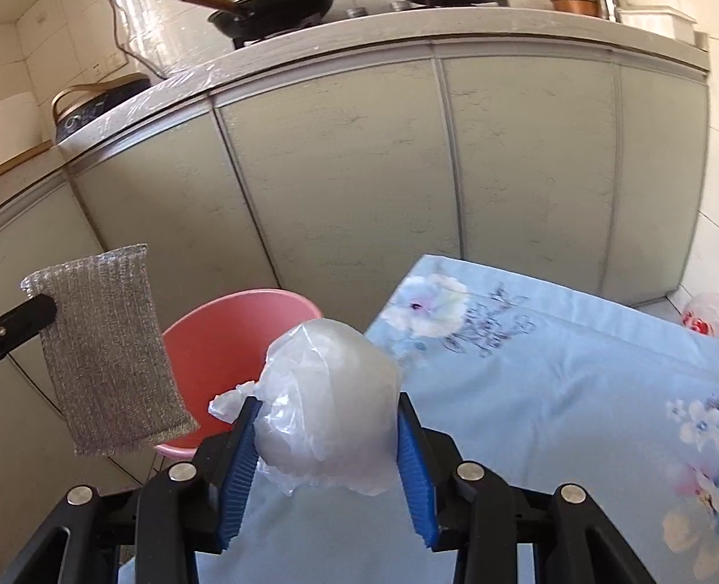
The point at (231, 458) or the point at (229, 20), which one's closer?
Answer: The point at (231, 458)
Say the depth of the point at (42, 148). I need it in inches.
Answer: 18.0 inches
What's the camera depth reading for the point at (148, 143), in inches?
Answer: 21.9 inches
